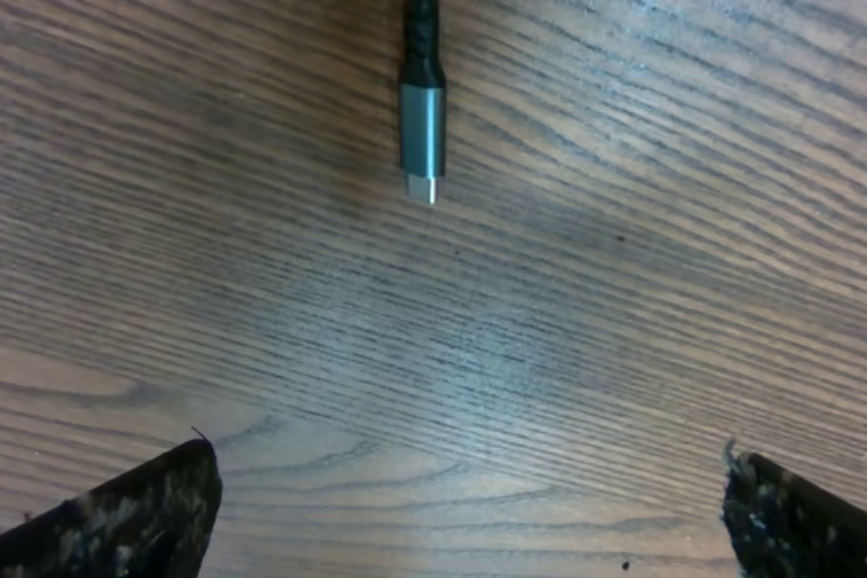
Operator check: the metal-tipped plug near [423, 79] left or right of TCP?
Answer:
left
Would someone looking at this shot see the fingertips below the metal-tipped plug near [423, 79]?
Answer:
yes
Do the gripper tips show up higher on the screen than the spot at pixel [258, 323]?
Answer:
no
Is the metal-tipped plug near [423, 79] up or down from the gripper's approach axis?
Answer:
up
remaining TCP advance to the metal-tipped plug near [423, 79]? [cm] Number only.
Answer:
4.9
